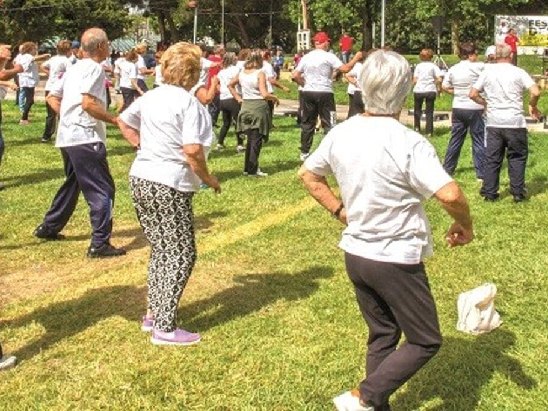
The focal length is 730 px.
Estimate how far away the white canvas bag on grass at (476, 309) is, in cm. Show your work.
Endpoints: (479, 286), (478, 334)
True size ≈ 25.7 cm
Size in pixels = √((479 − 478)² + (334 − 286)²) = 48 px
Depth = focal length × true size / size in pixels = 730 × 25.7 / 48 = 390.9 cm
